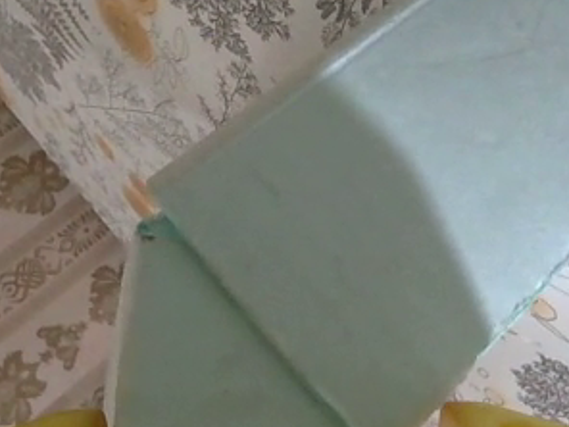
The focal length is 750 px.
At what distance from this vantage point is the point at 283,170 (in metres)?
0.091

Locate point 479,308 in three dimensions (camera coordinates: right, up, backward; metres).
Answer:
(0.025, -0.012, -0.097)

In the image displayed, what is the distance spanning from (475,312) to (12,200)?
27.50 inches

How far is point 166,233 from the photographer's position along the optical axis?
87 mm

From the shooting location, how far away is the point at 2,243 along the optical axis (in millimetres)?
720

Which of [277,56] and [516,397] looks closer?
[277,56]

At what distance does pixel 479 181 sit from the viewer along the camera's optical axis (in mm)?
100

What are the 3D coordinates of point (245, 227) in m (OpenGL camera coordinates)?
(-0.005, -0.002, -0.089)

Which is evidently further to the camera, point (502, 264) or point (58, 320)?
point (58, 320)

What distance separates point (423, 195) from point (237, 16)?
176mm

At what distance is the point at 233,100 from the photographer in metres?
0.301

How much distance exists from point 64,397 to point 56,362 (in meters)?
0.033

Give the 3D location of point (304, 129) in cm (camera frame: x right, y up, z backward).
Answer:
(0.2, 1.0, -9.3)

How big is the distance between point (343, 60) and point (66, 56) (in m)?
0.374

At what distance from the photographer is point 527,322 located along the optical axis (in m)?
0.246

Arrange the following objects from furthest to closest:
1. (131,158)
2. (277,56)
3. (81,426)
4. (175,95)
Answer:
1. (131,158)
2. (175,95)
3. (277,56)
4. (81,426)

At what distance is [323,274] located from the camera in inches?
3.58

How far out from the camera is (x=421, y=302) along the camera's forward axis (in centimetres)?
9.4

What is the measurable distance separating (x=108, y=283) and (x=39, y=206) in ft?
0.336

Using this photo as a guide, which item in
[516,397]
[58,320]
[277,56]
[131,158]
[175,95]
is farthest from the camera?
[58,320]

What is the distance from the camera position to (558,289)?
222 millimetres

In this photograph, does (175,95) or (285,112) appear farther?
(175,95)
